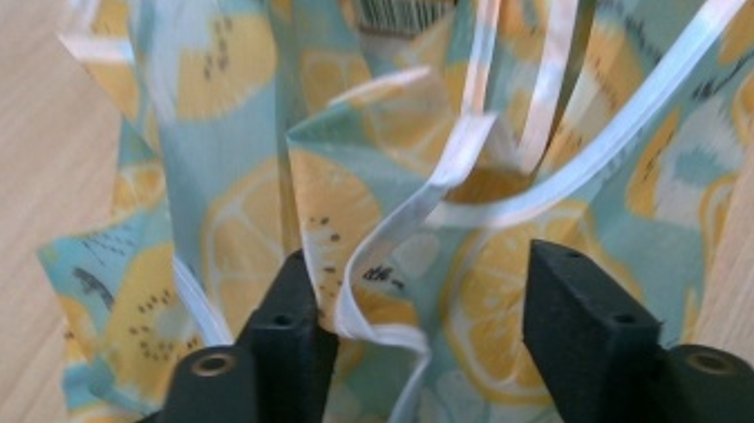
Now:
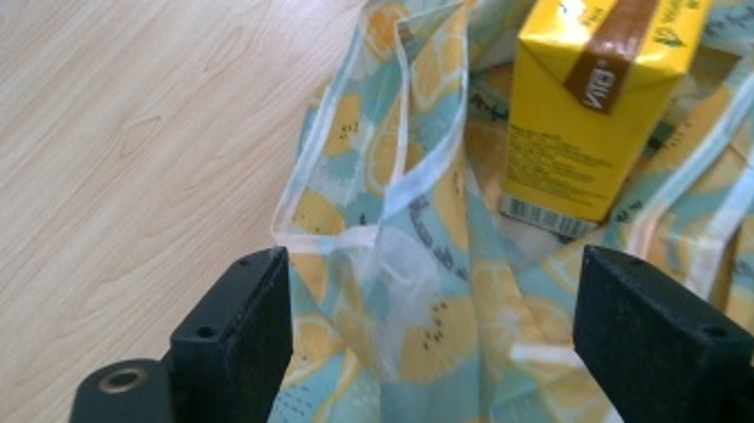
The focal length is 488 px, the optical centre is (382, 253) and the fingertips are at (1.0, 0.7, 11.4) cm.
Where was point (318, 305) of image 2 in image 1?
[133, 125]
